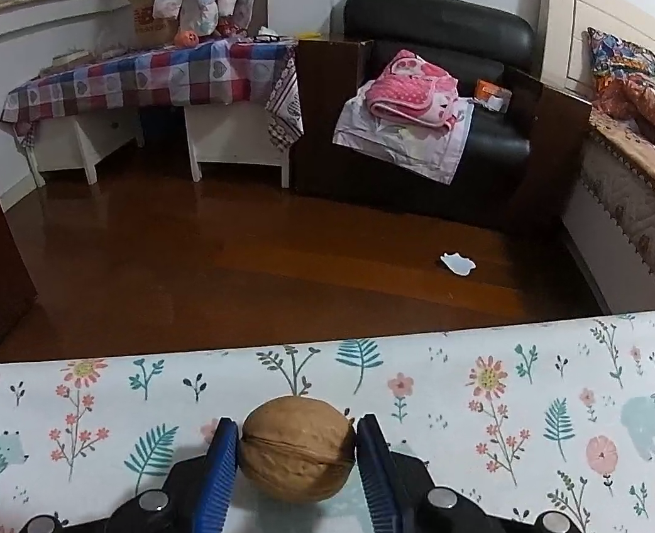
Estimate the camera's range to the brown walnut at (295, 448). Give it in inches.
4.1 inches, roughly.
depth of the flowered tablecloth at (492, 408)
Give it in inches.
Close to 6.0 inches.
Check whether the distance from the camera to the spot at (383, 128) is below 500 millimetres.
No
